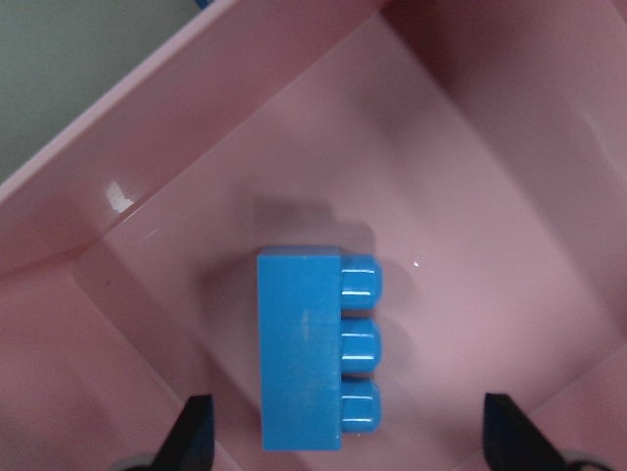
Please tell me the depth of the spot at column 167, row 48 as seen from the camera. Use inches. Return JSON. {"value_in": 4.5}
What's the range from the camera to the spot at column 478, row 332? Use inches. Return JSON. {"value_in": 10.6}
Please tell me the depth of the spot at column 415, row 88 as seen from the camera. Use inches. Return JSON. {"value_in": 9.7}
